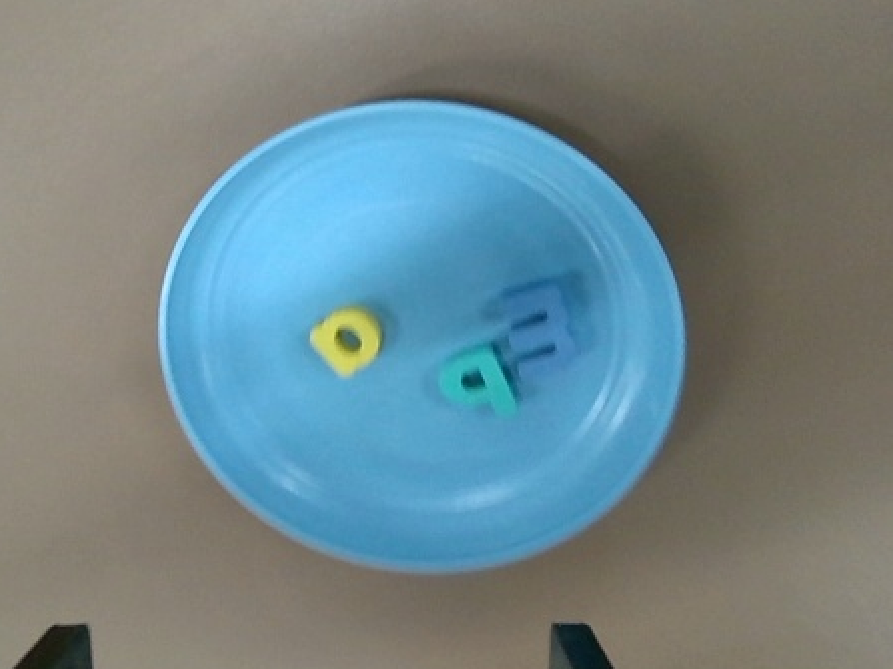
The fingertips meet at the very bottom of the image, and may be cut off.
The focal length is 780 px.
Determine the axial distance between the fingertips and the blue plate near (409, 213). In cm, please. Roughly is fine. 13 centimetres
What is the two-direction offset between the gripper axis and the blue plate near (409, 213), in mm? right 24 millimetres; up 100 millimetres
